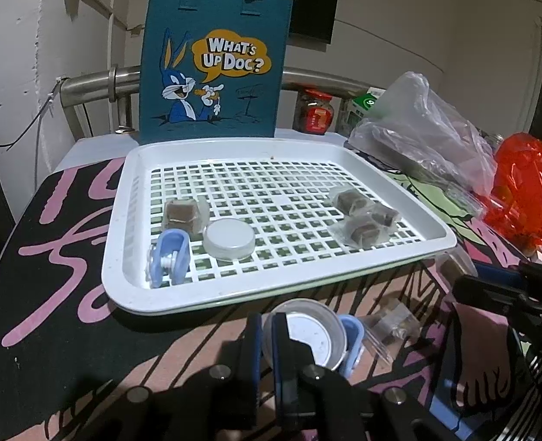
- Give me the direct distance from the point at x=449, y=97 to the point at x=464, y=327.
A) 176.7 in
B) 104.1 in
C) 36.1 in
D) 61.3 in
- B
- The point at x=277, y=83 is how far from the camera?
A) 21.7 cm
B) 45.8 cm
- B
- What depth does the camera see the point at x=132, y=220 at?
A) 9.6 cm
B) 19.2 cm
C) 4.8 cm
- B
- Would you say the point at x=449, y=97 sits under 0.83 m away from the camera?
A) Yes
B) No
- B
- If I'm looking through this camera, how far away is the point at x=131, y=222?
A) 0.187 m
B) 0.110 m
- A
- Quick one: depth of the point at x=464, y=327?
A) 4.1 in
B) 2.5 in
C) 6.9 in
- C
